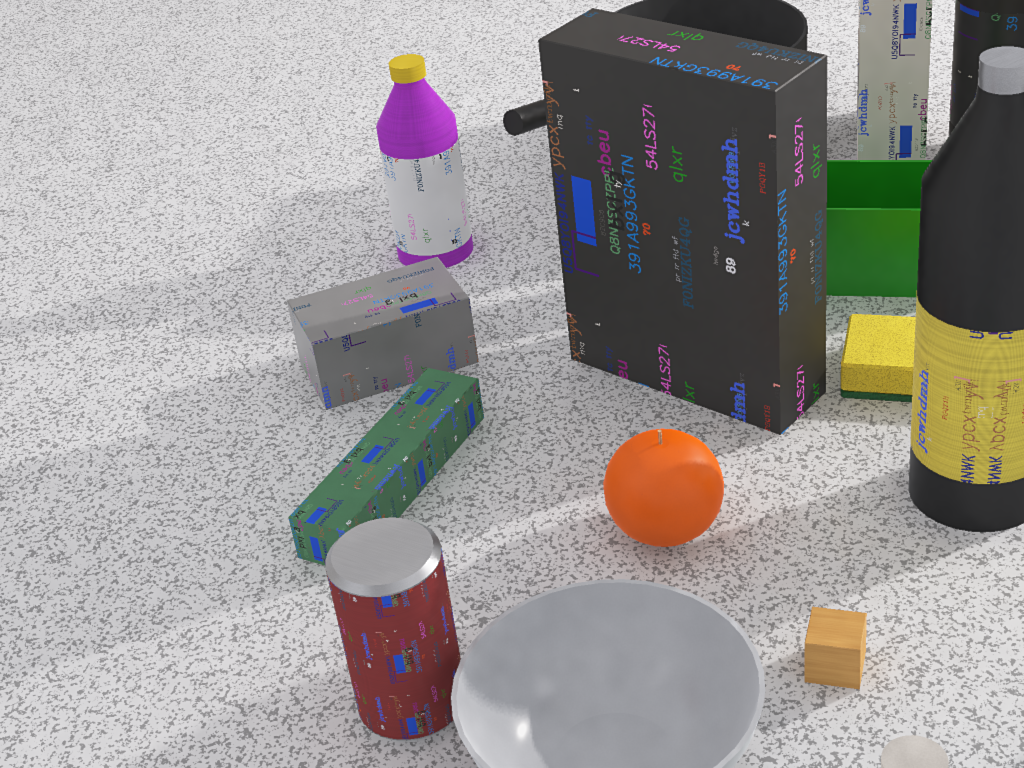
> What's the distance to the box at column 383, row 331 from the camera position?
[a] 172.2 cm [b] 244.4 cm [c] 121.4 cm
c
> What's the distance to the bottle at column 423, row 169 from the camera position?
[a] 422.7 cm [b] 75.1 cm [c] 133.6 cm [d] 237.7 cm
c
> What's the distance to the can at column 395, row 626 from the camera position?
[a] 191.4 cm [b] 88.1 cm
b
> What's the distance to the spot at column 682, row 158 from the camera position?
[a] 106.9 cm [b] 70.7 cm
a
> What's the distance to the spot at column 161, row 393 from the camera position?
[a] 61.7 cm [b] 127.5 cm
b
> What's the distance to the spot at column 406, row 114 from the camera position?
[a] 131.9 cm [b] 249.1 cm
a
